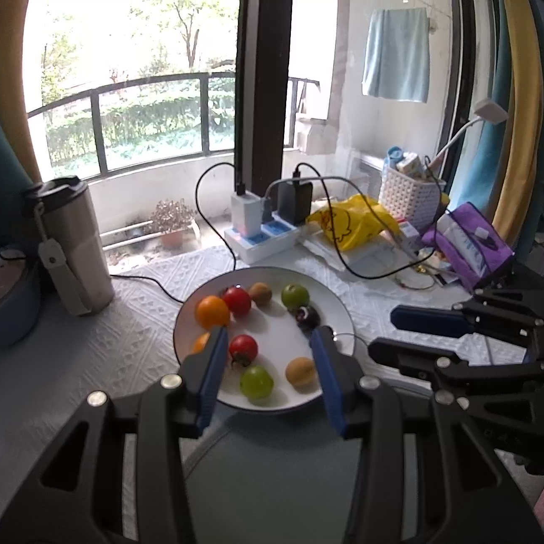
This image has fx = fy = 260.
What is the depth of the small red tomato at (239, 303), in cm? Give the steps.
Physical size ≈ 3.4 cm
Edge pixels: (229, 287), (246, 313)
Size in the image = √((246 - 229)² + (313 - 287)²) = 31 px
Depth = focal length · physical size / size in the image = 260 · 3.4 / 31 = 28.5 cm
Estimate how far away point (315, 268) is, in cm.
35.9
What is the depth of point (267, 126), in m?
0.380
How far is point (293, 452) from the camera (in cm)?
17.0
